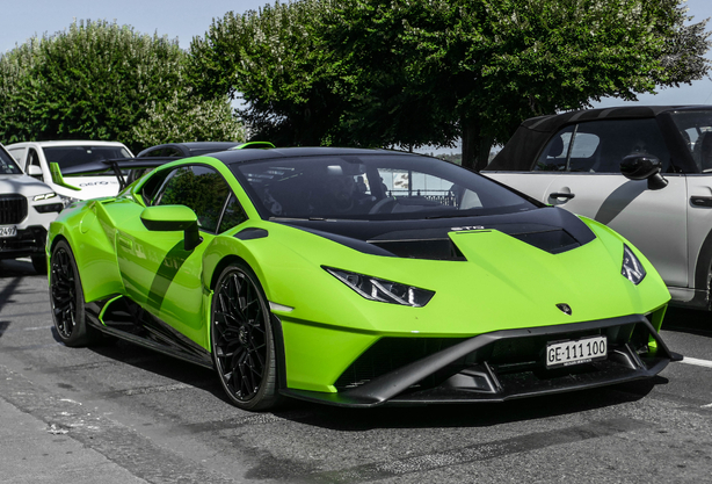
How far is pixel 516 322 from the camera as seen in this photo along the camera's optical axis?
377cm

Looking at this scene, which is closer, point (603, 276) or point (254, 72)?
point (603, 276)

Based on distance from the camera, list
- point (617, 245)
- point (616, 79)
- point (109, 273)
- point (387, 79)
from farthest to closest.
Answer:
point (387, 79), point (616, 79), point (109, 273), point (617, 245)

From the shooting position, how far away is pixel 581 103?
32.0m

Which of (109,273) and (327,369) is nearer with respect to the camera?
(327,369)

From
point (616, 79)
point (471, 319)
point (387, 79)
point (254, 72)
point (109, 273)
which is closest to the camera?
point (471, 319)

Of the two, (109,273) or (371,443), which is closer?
(371,443)

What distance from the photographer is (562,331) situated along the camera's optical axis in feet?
12.5

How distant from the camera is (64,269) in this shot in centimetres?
640

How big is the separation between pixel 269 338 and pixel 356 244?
58 cm

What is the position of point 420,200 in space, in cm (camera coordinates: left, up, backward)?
(-35, 22, -490)

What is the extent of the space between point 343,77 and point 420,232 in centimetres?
4116

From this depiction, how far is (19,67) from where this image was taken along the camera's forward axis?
188 ft

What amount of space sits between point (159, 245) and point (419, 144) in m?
35.7

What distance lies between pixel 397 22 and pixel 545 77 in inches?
255

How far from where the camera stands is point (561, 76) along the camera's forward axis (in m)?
30.3

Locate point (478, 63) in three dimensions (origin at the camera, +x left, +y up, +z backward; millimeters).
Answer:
(-4227, 6171, -31479)

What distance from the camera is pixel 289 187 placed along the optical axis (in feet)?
15.7

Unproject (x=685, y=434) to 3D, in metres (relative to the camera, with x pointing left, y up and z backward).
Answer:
(-1.40, -0.81, -3.86)

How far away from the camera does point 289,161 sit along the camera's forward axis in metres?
5.07

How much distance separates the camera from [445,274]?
3920 millimetres

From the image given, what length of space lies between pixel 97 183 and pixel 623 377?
492 inches

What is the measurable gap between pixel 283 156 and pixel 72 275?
2.03 m
